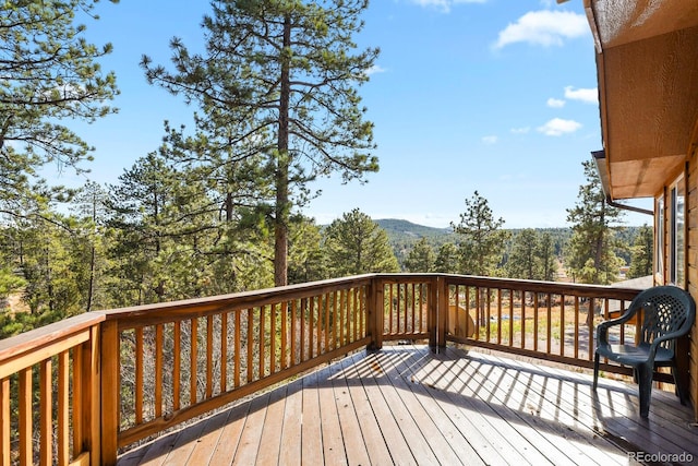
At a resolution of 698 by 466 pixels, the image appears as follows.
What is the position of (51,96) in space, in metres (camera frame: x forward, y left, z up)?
(8.11, 6.47, 2.97)

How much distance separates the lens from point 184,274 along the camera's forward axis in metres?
10.8

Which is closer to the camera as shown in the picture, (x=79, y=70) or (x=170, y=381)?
(x=79, y=70)

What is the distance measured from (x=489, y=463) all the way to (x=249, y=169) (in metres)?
8.38

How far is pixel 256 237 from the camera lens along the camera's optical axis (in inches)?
402

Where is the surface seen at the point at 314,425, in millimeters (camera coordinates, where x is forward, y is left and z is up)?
(2758, 254, -1422)

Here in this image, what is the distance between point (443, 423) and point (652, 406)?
5.83 feet

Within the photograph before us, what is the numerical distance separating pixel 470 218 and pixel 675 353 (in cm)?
2082

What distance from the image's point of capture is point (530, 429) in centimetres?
265

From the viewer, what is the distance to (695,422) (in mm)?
2701

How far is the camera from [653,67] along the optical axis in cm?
212

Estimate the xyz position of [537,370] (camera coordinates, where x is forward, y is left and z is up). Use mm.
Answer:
(3852, -1946, -1422)

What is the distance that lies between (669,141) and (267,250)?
9116mm

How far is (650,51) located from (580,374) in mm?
3046

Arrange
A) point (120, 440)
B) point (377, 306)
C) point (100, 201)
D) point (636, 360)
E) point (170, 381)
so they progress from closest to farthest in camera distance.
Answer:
1. point (120, 440)
2. point (636, 360)
3. point (377, 306)
4. point (170, 381)
5. point (100, 201)

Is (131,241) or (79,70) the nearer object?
(79,70)

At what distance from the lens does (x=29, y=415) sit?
1.64 metres

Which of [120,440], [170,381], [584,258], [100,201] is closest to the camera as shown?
[120,440]

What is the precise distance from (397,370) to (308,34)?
27.5 ft

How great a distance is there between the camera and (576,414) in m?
2.87

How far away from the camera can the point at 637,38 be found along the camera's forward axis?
1.92 metres

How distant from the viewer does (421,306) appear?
4.86m

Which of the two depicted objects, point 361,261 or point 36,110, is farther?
point 361,261
